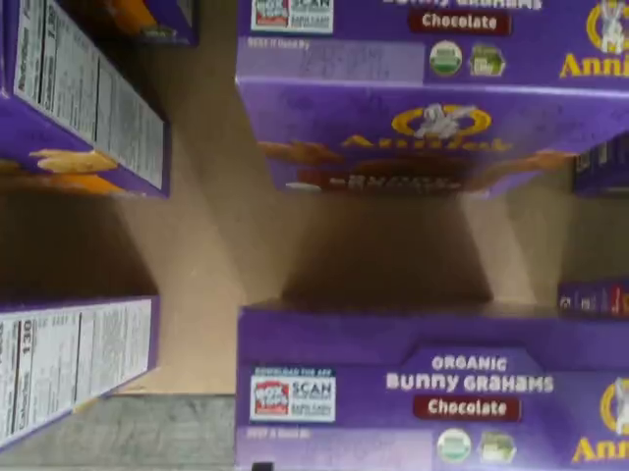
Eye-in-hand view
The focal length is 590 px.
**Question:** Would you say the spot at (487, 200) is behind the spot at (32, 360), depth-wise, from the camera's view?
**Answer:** Yes

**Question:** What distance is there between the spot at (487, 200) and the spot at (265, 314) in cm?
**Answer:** 24.2 centimeters

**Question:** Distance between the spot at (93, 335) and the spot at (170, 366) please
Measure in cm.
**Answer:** 11.6 centimeters

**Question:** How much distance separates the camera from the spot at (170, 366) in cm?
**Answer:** 37.2 centimeters

